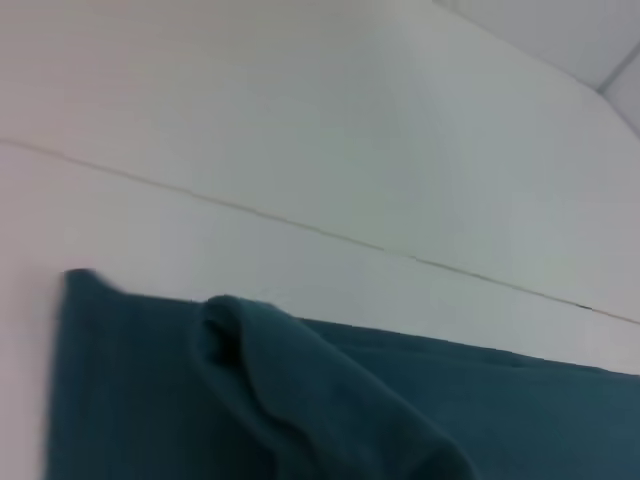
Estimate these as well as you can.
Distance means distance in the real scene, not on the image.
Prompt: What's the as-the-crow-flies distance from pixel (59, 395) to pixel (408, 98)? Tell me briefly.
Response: Straight-line distance, pixel (59, 395) to pixel (408, 98): 0.476 m.

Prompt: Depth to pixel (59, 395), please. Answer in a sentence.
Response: The z-distance from the camera to pixel (59, 395) is 0.218 m.

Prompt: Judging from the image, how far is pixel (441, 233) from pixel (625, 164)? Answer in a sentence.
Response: Pixel (441, 233) and pixel (625, 164) sit about 0.540 m from each other.

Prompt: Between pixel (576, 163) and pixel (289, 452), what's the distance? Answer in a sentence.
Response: The distance of pixel (576, 163) from pixel (289, 452) is about 0.633 m.

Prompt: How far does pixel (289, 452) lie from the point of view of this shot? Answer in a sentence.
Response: The distance between the lens and pixel (289, 452) is 0.234 m.

